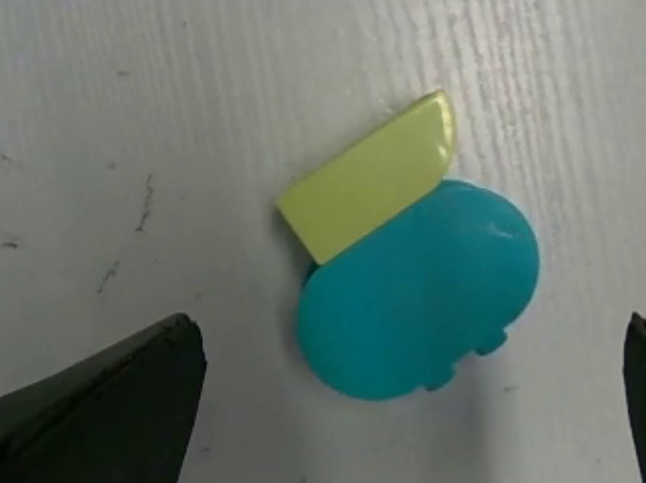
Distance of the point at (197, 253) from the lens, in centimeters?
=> 22.0 cm from the camera.
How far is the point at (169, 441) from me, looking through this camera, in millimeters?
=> Its depth is about 138 mm.
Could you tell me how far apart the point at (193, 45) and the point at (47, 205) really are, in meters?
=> About 0.057 m, straight-line.
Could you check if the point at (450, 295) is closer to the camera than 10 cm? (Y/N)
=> N
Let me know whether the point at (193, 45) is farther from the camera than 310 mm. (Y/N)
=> N
